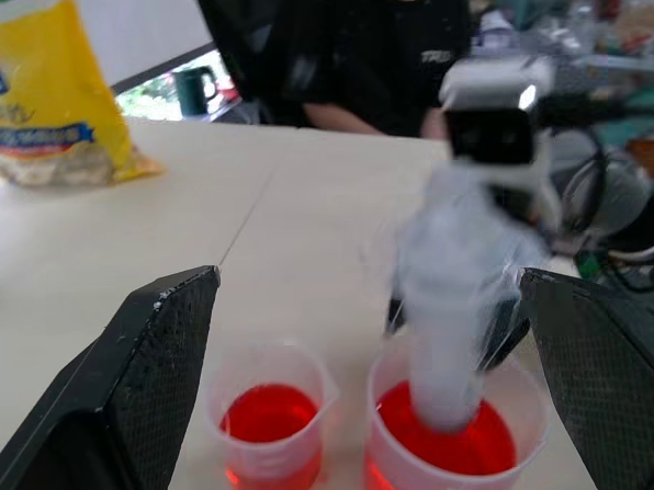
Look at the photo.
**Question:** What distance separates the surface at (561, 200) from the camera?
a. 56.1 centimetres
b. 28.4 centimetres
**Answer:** b

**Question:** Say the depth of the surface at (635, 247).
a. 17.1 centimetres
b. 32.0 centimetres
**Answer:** b

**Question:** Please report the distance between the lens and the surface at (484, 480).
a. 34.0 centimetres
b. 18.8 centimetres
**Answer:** b

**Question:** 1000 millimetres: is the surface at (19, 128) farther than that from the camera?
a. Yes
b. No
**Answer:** b

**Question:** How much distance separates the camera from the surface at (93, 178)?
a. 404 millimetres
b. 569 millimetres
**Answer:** b

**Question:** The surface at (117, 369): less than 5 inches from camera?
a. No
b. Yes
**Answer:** b

